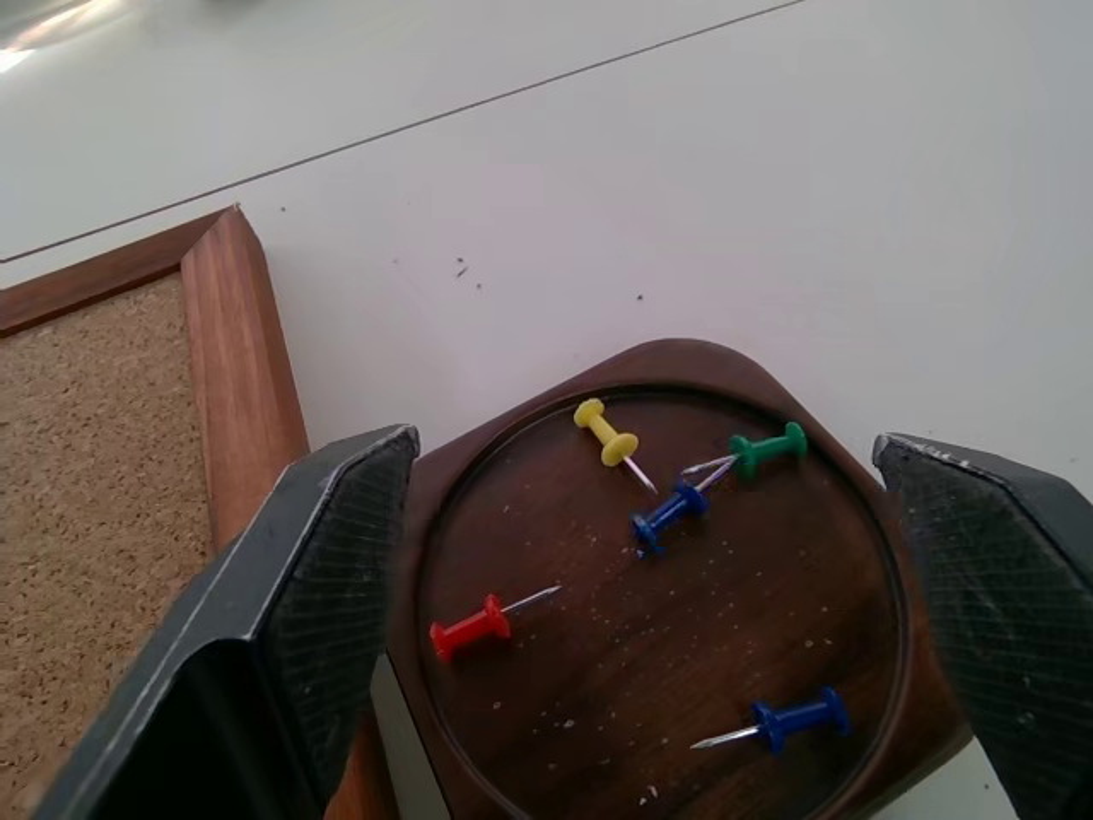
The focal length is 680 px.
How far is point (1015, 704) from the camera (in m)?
0.07
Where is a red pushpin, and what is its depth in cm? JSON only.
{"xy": [487, 622], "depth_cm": 12.5}
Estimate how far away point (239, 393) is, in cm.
15.2
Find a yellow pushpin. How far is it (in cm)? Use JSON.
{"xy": [620, 445], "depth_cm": 14.4}
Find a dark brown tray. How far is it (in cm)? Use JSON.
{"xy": [776, 598], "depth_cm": 12.5}
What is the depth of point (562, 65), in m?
0.25
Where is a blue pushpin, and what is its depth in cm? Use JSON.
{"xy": [776, 725], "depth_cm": 11.1}
